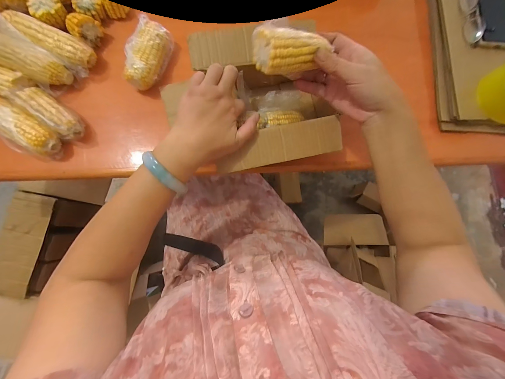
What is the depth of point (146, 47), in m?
0.370
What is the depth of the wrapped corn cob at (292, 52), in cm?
26.5
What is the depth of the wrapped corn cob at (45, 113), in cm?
37.1
